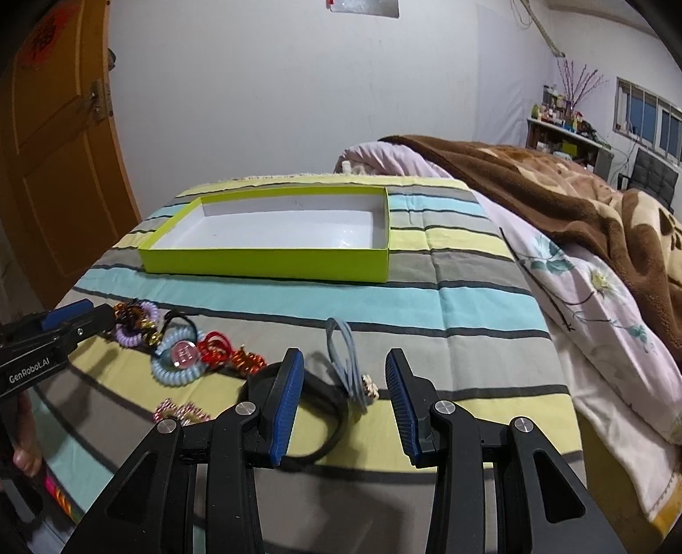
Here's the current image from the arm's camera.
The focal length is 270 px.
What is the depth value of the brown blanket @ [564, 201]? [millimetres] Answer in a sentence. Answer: The brown blanket @ [564, 201] has a depth from the camera of 447 mm.
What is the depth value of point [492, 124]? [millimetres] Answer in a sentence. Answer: Point [492, 124] has a depth from the camera of 1522 mm.
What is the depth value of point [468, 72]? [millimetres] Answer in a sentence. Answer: Point [468, 72] has a depth from the camera of 1239 mm.
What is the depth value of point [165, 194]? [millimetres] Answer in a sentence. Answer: Point [165, 194] has a depth from the camera of 1162 mm.
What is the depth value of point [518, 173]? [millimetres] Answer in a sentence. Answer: Point [518, 173] has a depth from the camera of 582 mm.
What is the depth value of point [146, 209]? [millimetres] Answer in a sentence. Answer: Point [146, 209] has a depth from the camera of 1160 mm.
